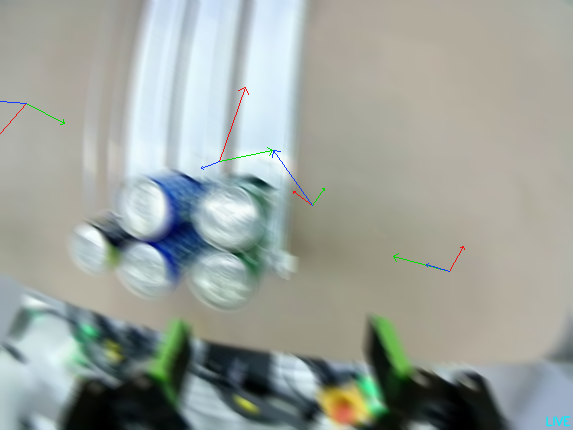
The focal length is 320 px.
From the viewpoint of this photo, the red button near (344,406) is 493 mm away.
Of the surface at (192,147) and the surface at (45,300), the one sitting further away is the surface at (45,300).
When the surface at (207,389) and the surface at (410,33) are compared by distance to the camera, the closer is the surface at (410,33).
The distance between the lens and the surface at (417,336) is 399 mm.
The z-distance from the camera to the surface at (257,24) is 340 mm.
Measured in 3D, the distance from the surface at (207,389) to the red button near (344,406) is 298 mm.
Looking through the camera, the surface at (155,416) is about 80 mm away.
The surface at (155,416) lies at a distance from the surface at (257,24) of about 395 mm.
